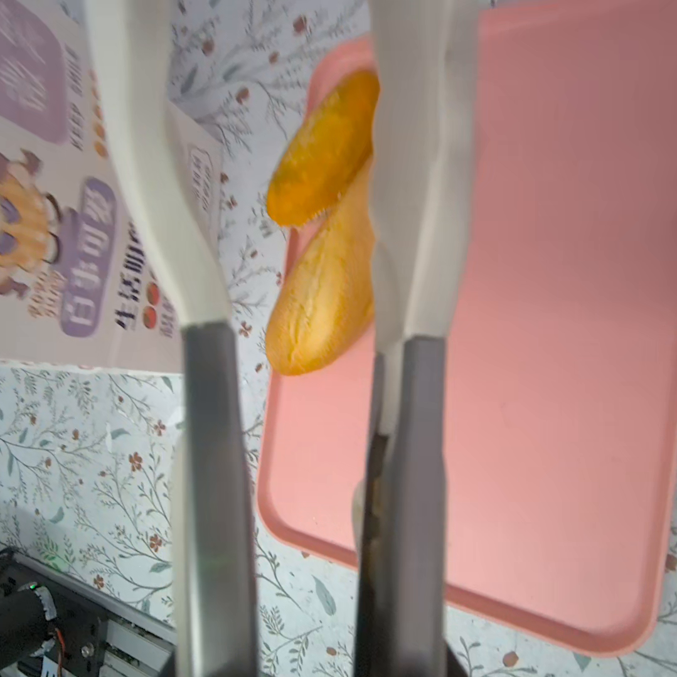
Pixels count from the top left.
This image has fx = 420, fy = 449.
Prompt: In a y-up frame laid over the photo, is the y component of the offset vector from the long loaf at [324, 293] toward the oval bun at [321, 149] positive or negative?
Response: positive

Prompt: A curtain is raised over the photo from its bottom edge. Which of the oval bun at [321, 149] or the long loaf at [324, 293] gets covered first?
Response: the long loaf

